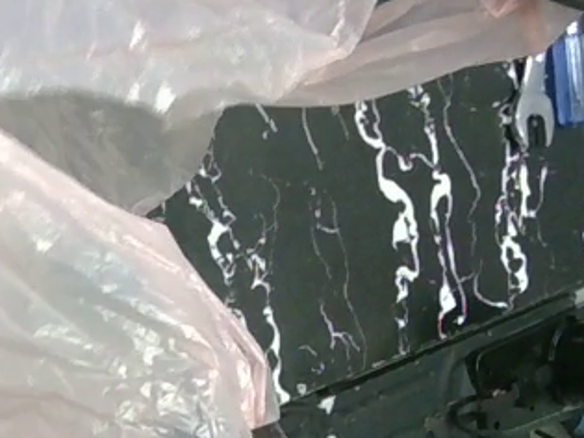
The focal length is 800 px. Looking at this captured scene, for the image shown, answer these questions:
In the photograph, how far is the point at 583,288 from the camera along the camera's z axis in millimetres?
652

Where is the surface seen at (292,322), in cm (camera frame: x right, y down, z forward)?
(0.0, 6.2, 47.7)

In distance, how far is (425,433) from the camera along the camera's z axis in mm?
538

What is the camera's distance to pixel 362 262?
51.4 cm

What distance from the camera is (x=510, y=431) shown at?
1.895ft

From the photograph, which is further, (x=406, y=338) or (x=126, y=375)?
(x=406, y=338)

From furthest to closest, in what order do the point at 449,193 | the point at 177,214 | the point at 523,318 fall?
the point at 523,318 > the point at 449,193 > the point at 177,214

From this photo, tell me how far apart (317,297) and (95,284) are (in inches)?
15.24

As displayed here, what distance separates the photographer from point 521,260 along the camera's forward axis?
609 mm

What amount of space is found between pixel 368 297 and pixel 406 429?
0.095 metres

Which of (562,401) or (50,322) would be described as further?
(562,401)

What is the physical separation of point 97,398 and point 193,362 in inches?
0.54

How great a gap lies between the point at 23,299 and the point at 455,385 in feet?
1.598

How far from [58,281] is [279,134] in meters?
0.381

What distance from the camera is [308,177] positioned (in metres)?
0.494

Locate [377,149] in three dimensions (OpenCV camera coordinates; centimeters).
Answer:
(5.4, -4.3, 52.8)

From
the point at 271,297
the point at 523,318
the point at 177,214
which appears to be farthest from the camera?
the point at 523,318

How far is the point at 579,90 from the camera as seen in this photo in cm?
63.8

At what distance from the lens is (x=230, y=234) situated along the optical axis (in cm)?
45.7

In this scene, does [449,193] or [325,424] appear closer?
[325,424]

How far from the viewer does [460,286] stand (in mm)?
566

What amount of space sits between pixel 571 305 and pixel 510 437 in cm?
12.2

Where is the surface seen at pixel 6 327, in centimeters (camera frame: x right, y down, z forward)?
(-3.9, 1.5, 10.5)
